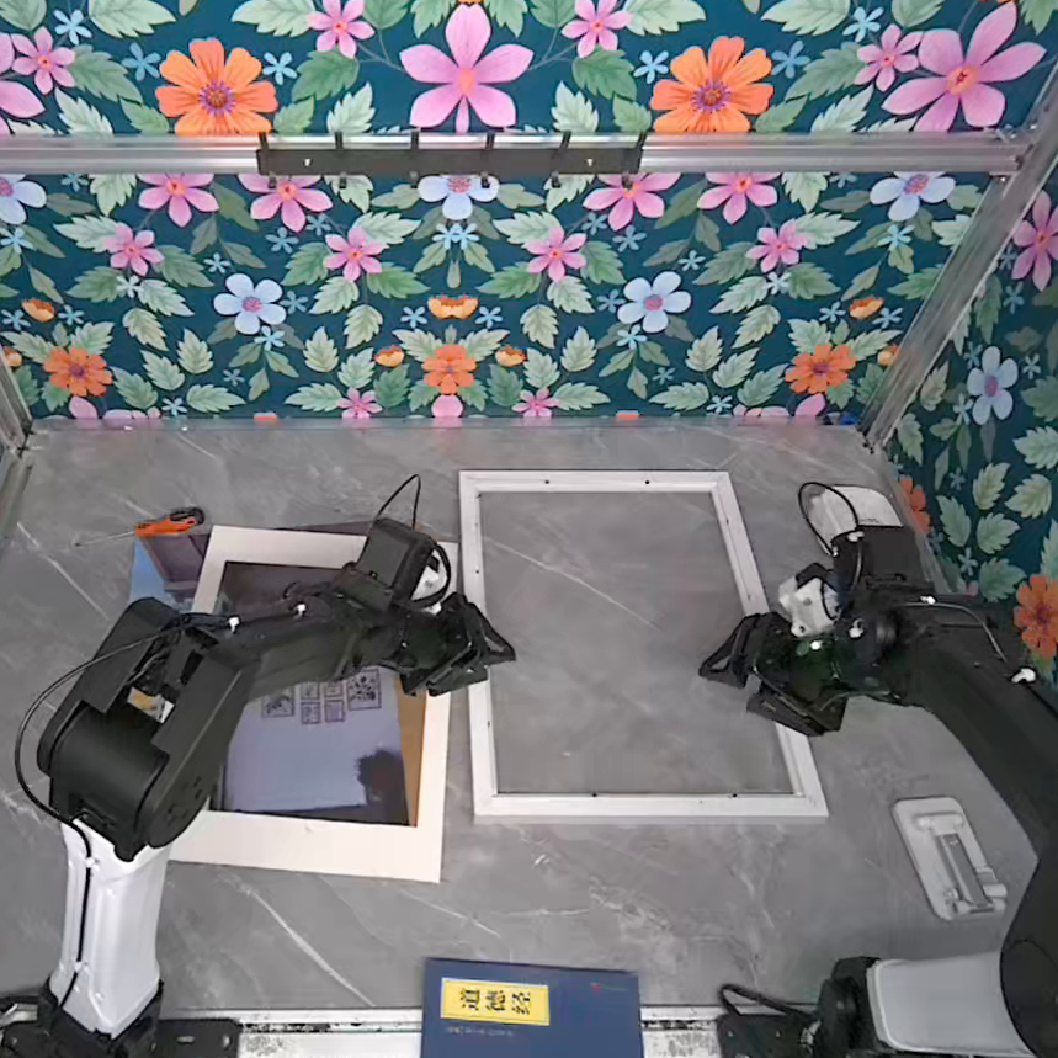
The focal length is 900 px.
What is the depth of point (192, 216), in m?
1.016
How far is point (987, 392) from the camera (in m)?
1.046
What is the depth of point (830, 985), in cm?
68.2
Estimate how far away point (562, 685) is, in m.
0.982
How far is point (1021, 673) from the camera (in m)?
0.549
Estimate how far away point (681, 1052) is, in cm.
76.1
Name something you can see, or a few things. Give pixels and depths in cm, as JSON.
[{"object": "blue booklet", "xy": [515, 1052], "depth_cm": 75.4}, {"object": "orange handled screwdriver", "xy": [180, 519], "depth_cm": 109.8}]
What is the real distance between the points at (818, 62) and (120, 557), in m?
0.921
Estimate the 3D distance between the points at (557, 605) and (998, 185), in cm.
65.8
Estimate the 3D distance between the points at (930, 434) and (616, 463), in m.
0.400
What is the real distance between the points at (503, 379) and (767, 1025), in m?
0.772
